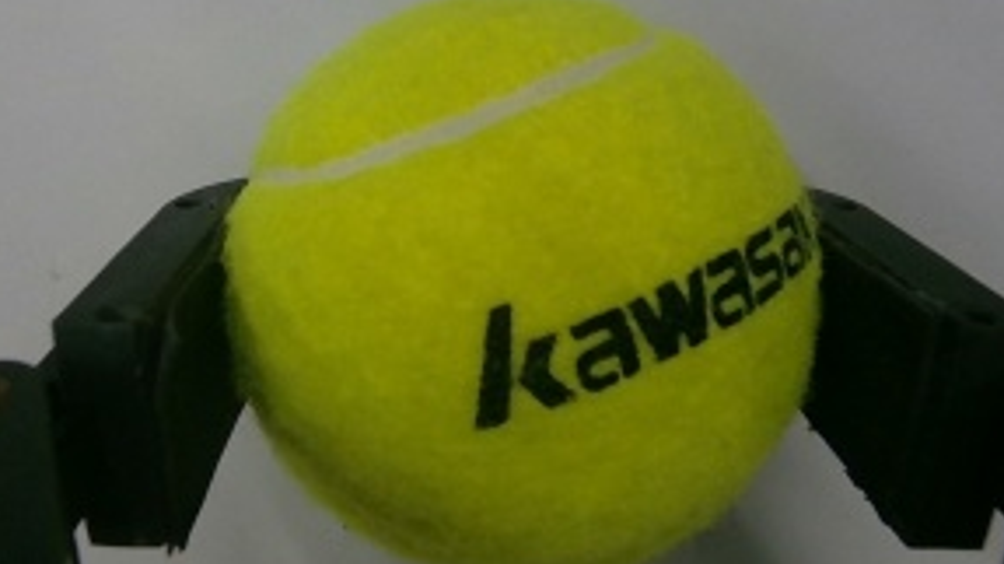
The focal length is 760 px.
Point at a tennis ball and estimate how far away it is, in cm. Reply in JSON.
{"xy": [522, 257], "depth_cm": 6.5}
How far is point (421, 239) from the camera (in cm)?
6.6
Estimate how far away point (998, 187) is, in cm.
12.0
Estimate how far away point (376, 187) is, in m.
0.069
